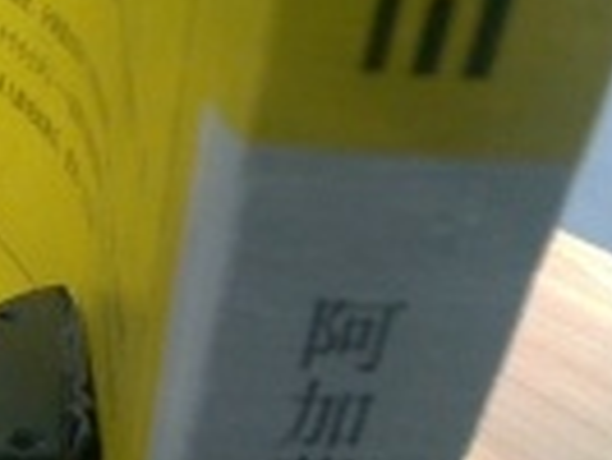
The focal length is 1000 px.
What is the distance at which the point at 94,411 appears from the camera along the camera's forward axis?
80mm

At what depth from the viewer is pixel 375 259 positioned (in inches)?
1.91

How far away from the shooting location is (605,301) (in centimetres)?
51.7

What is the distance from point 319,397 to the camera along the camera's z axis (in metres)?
0.052

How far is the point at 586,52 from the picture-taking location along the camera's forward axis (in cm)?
4.6

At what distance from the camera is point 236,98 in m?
0.044

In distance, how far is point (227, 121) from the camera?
1.75 inches

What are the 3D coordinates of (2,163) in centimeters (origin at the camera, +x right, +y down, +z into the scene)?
(-4.2, -0.9, 13.4)

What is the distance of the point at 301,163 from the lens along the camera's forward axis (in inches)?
1.77

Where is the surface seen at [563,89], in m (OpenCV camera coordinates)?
(0.010, -0.006, 0.047)

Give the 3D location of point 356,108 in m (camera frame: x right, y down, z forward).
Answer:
(0.002, -0.005, 0.044)

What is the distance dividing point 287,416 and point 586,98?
0.020 metres

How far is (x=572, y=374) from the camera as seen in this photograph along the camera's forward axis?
44.6 cm
